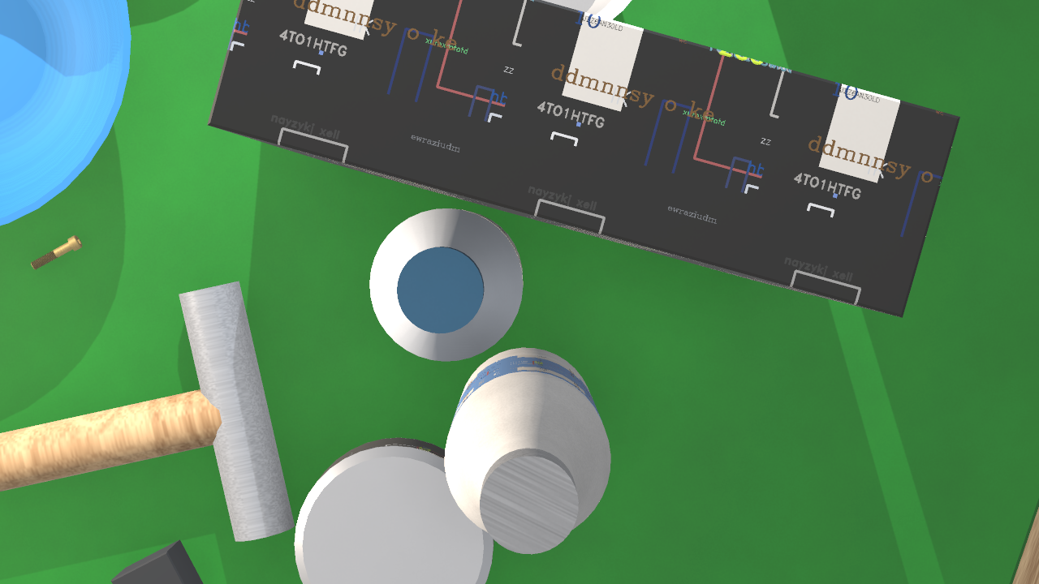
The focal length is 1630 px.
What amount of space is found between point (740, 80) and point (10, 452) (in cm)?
40.3

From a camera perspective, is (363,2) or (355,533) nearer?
(363,2)

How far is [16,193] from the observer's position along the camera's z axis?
692mm

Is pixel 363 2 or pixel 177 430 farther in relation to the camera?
pixel 177 430

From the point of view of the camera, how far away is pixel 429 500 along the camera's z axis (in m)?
0.690

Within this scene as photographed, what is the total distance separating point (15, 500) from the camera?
72.6 cm

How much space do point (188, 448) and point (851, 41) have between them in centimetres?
34.0

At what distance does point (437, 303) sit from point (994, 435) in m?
0.294

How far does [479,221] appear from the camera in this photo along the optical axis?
607mm

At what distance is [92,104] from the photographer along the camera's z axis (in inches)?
27.45

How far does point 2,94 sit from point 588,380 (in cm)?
28.6

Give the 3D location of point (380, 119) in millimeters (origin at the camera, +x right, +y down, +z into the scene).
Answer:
(-37, -46, 437)

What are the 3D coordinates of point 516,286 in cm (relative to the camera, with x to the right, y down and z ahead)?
(-0.1, -0.2, 60.7)

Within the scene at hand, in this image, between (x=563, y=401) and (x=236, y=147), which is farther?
(x=236, y=147)

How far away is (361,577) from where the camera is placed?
0.692 m

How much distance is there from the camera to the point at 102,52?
0.696m

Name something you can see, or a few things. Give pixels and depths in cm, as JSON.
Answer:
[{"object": "bottle", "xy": [527, 450], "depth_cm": 50.4}]

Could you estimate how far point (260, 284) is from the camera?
2.367ft
